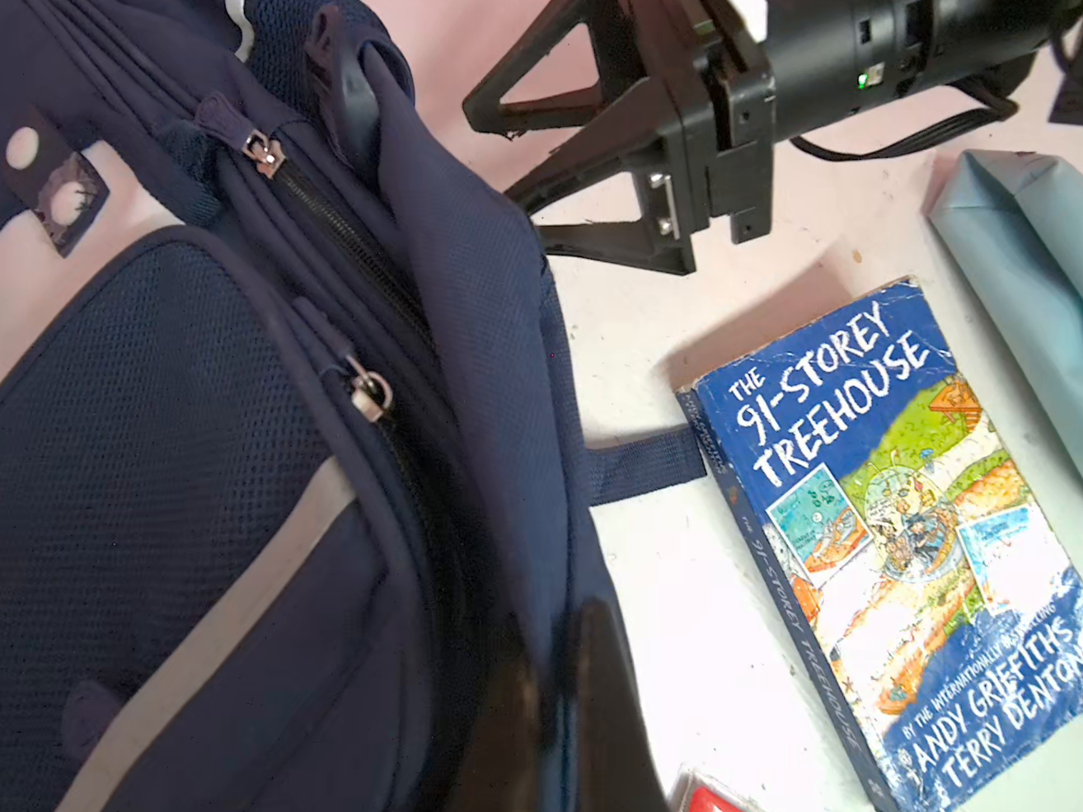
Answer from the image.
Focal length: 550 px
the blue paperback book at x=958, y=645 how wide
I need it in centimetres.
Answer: approximately 13.3 cm
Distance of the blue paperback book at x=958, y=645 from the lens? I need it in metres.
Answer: approximately 0.247 m
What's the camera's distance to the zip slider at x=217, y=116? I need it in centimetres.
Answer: approximately 17.4 cm
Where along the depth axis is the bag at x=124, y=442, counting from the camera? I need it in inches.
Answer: approximately 5.7 in
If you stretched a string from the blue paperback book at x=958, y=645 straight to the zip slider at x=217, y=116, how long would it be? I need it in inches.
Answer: approximately 14.0 in
